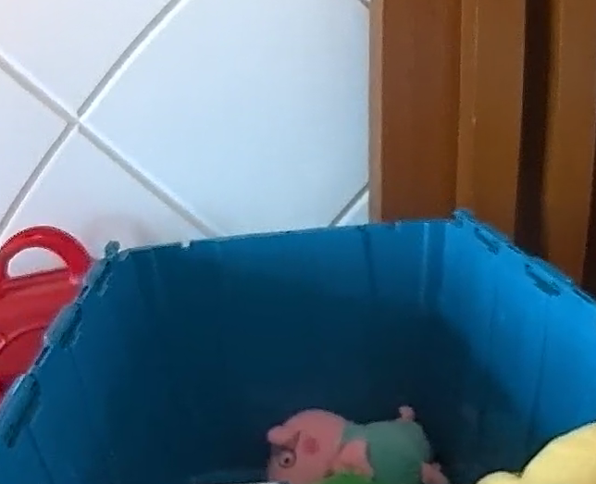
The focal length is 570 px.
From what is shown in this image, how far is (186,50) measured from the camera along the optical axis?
31.13 inches

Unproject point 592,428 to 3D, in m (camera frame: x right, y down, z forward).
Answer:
(0.166, 0.104, 0.281)

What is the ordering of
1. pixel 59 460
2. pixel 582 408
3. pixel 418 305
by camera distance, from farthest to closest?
pixel 418 305 → pixel 582 408 → pixel 59 460

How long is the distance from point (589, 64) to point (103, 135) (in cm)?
71.9

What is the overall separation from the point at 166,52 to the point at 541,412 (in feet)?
2.224

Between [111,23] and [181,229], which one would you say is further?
[181,229]

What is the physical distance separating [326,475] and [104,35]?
656mm

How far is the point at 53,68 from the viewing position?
0.754m

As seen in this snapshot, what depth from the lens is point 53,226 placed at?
811 mm

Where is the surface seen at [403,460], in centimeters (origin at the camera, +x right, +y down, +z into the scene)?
(10.8, 23.2, 57.0)

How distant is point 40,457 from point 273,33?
26.77 inches

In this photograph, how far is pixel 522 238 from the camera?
0.845 metres

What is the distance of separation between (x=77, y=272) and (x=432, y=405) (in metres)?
0.482

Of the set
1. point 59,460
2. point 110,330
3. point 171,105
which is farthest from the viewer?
point 171,105

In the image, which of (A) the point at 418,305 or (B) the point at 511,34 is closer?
(A) the point at 418,305

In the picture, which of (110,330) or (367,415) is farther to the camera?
(367,415)

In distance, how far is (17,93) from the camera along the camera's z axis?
75.0 centimetres

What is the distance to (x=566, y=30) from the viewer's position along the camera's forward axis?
0.731 metres

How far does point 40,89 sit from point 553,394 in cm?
76.2

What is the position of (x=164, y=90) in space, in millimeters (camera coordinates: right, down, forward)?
(-198, -222, 799)

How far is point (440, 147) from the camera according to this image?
789 mm

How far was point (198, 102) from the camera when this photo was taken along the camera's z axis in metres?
0.814

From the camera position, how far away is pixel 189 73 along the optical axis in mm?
800
